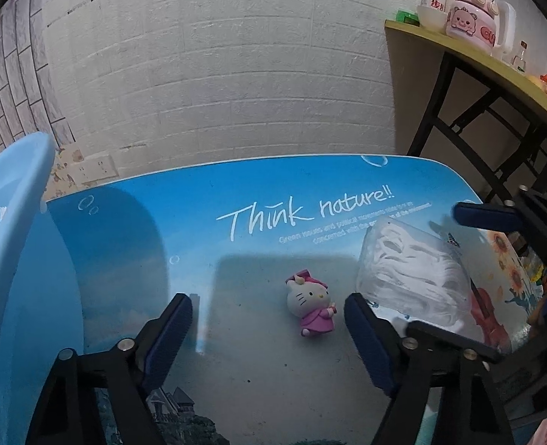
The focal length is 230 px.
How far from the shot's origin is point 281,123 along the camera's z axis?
62.5 centimetres

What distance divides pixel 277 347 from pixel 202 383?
4.4cm

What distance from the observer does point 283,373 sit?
9.9 cm

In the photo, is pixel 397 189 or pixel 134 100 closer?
pixel 397 189

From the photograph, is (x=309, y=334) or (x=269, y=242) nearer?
(x=309, y=334)

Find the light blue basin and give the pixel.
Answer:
(8,264)

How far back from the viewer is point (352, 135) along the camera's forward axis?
68.5cm

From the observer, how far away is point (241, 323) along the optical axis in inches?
4.59

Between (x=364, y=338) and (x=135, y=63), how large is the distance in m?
0.657

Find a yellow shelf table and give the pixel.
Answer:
(496, 67)

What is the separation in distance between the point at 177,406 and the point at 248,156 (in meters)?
0.681

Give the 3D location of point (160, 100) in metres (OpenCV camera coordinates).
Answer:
(-0.292, -0.323, 0.496)

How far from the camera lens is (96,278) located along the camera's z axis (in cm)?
12.5

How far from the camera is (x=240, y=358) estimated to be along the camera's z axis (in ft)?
0.340

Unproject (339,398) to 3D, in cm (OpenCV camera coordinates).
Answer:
(3.4, 8.9, 9.0)

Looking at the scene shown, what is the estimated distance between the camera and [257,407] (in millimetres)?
87

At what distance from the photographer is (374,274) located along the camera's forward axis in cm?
12.2

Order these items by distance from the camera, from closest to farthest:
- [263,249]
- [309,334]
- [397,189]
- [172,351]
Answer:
[172,351] → [309,334] → [263,249] → [397,189]

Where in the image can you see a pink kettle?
[477,15]

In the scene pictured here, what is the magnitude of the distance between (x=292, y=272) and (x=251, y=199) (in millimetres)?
70
